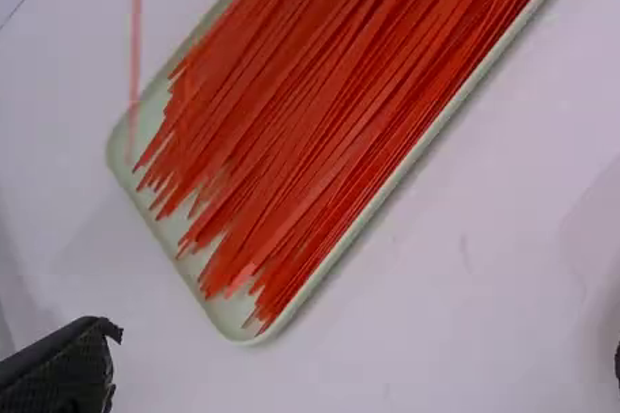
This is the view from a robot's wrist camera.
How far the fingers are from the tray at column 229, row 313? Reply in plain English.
The tray at column 229, row 313 lies roughly 0.258 meters from the fingertips.
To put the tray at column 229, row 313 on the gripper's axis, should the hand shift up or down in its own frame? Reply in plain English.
For pointing at the tray at column 229, row 313, the required vertical shift in the gripper's frame is down.
